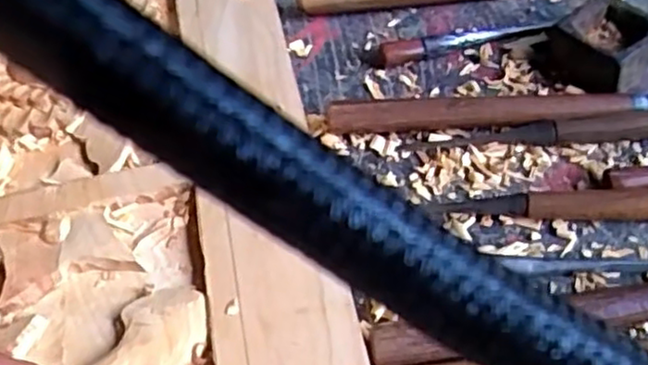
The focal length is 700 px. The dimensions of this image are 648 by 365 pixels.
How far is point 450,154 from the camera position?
0.360 metres

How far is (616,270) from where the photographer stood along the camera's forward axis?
303 millimetres

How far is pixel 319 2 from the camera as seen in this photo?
0.442 meters

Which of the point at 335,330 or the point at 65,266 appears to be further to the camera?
the point at 65,266

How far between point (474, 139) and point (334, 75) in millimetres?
97

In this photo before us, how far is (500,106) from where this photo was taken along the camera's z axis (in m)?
0.360

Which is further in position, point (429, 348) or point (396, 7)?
point (396, 7)

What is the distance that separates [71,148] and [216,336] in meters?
0.131

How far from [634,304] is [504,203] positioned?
0.247ft

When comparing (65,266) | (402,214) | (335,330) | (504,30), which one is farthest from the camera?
(504,30)

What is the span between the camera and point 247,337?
24.9cm

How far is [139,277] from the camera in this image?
0.916ft

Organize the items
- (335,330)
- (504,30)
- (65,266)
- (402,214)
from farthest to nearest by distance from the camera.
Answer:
(504,30) > (402,214) > (65,266) > (335,330)

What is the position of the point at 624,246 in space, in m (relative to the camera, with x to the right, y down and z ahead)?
(0.137, 0.029, 0.314)

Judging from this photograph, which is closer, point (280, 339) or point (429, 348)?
point (280, 339)

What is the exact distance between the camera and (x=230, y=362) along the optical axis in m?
0.244

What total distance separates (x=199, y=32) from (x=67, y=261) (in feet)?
0.464

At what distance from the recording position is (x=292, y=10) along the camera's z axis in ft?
1.508

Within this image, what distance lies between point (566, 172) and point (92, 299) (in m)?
0.227

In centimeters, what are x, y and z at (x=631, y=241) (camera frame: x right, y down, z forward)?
(14.1, 2.7, 31.3)

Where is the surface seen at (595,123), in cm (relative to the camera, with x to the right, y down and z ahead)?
(13.7, -3.0, 34.5)

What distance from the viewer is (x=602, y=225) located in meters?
0.319
